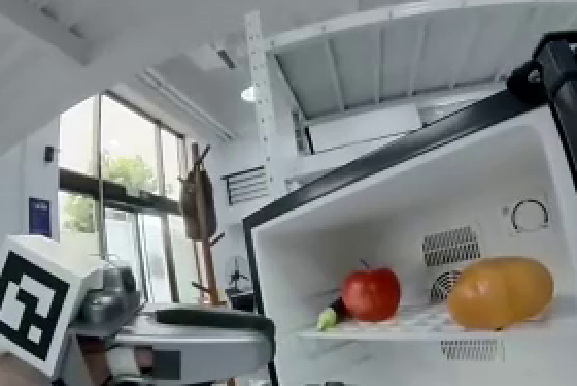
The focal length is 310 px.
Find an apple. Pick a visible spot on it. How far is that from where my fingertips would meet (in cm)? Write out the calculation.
Where the fingertips would meet: pixel (305, 377), depth ~ 10.7 cm
Apple: pixel (371, 294), depth ~ 39.0 cm
Ahead = object depth - fingertip depth = 39.0 - 10.7 = 28.3 cm
Right of the fingertips ~ 6.7 cm
Down from the fingertips ~ 2.8 cm
Distance = sqrt(ahead**2 + right**2 + down**2) = sqrt(28.3**2 + 6.7**2 + 2.8**2) = 29.2 cm
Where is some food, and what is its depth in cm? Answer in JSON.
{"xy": [499, 294], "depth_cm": 23.2}
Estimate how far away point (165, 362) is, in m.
0.172
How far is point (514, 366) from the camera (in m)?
0.372
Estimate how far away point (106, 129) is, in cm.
406.7
